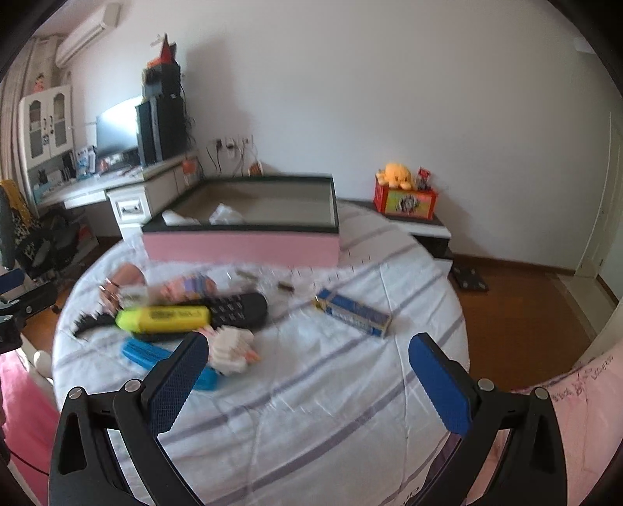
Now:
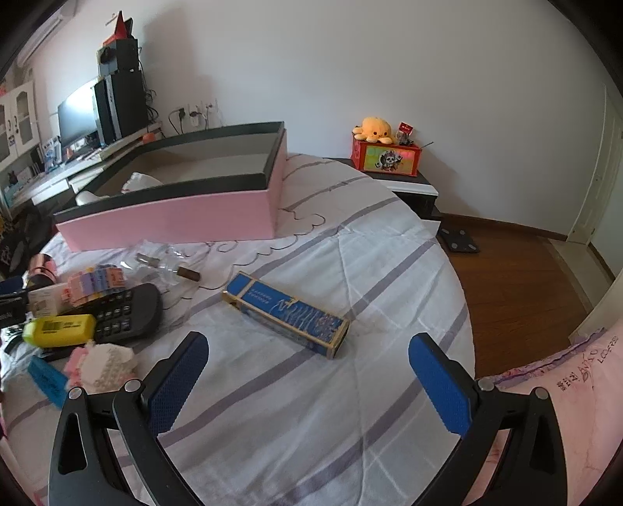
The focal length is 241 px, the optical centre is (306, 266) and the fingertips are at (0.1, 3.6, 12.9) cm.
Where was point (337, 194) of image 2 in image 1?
[376, 240]
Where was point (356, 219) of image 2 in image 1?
[391, 258]
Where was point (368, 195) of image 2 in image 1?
[397, 242]
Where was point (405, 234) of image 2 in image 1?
[423, 270]
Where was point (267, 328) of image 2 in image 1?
[342, 320]
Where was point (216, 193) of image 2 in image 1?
[298, 233]
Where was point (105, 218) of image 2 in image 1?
[194, 238]
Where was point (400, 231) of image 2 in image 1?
[420, 267]
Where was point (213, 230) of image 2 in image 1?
[291, 259]
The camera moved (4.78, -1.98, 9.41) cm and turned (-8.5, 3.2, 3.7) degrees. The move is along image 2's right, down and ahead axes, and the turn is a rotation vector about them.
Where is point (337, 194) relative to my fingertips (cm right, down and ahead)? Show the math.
Match in image 1: (376, 240)
Lens distortion: too large to triangulate
Depth: about 25.2 cm
Right of the camera: about 3.4 cm
Down from the camera: about -7.9 cm
From the fingertips = (right, down, depth) - fingertips = (3.4, -7.9, 25.2) - (0.1, 3.6, 12.9) = (3.3, -11.5, 12.3) cm
Would closing now pinch that exact spot? no
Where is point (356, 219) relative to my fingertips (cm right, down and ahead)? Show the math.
Match in image 1: (391, 258)
Lens distortion: too large to triangulate
Depth: about 21.6 cm
Right of the camera: about 4.7 cm
Down from the camera: about -4.4 cm
From the fingertips = (right, down, depth) - fingertips = (4.7, -4.4, 21.6) - (0.1, 3.6, 12.9) = (4.6, -8.0, 8.7) cm
Would closing now pinch that exact spot? no
